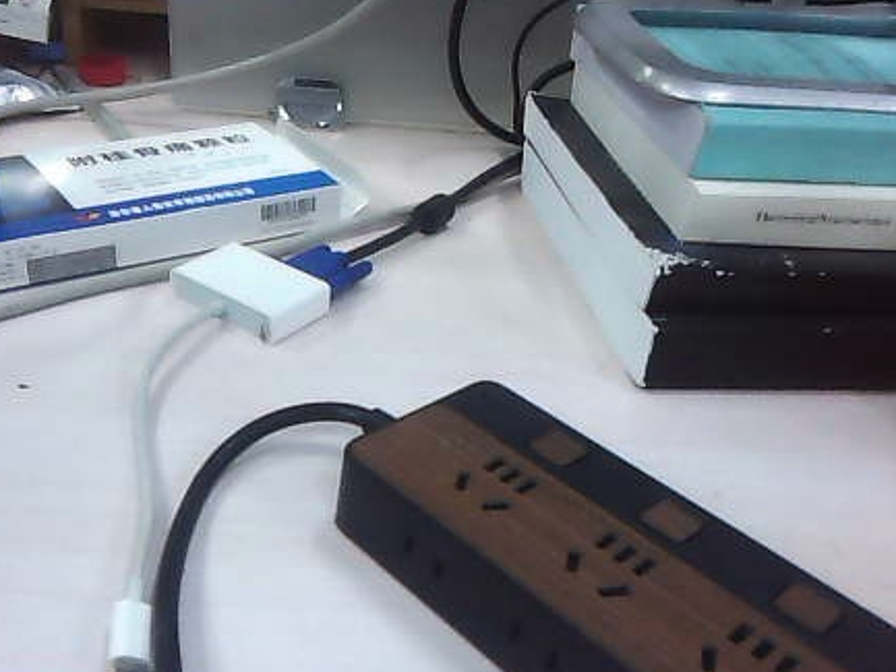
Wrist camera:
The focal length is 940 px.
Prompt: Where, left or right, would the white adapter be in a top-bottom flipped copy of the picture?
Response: left

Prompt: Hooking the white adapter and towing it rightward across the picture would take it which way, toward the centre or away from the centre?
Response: toward the centre

